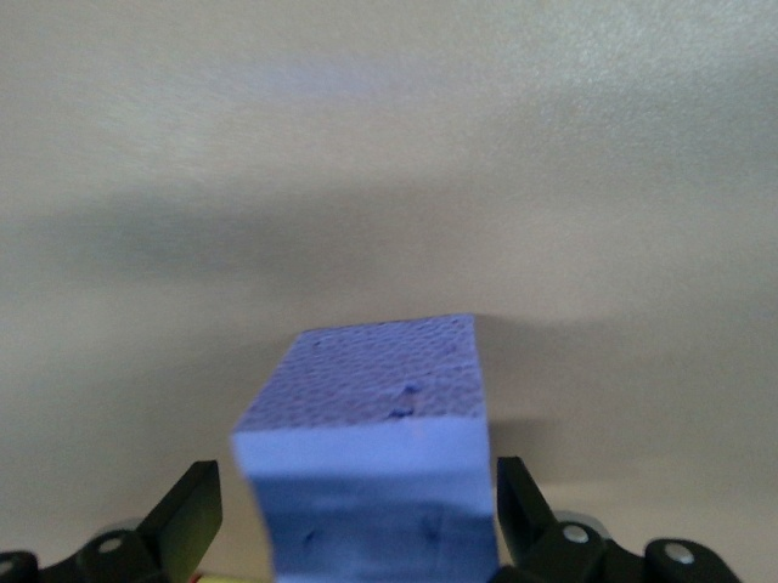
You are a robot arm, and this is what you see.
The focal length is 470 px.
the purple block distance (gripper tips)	2.3 inches.
